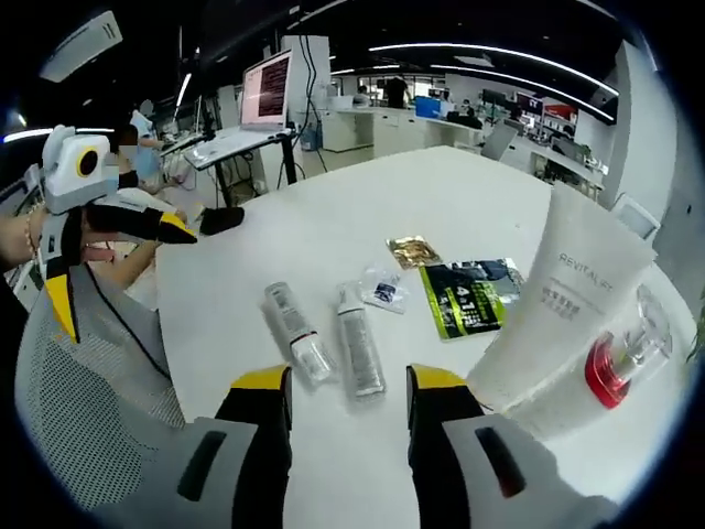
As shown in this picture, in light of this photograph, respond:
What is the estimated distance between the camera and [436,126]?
7.085 feet

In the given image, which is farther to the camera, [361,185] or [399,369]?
[361,185]

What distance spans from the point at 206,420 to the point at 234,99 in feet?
18.697

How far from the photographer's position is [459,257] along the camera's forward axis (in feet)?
1.048

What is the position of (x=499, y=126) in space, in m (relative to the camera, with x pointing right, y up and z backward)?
(1.367, 1.262, -1.503)

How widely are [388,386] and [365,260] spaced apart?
178mm

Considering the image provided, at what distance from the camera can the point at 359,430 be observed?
15.8cm

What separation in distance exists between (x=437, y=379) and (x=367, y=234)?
0.302m

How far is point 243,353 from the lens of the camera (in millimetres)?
217

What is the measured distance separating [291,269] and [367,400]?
0.666ft

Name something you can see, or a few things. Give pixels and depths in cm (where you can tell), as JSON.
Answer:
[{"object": "small sachet", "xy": [382, 292], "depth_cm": 27.3}, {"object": "pump bottle", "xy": [617, 369]}, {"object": "gold sachet", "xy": [413, 250], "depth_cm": 33.3}, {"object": "tube", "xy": [573, 303]}, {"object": "green packet", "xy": [468, 298], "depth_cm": 25.6}]

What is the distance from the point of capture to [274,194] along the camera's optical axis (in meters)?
0.524

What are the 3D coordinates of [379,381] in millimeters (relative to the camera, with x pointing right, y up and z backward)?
(24, -92, -167)

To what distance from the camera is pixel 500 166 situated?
73.5 cm

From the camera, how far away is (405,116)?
2221 mm

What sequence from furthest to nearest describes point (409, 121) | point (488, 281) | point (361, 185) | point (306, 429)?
point (409, 121), point (361, 185), point (488, 281), point (306, 429)

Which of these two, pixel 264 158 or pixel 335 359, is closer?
pixel 335 359

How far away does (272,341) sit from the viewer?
0.753 ft
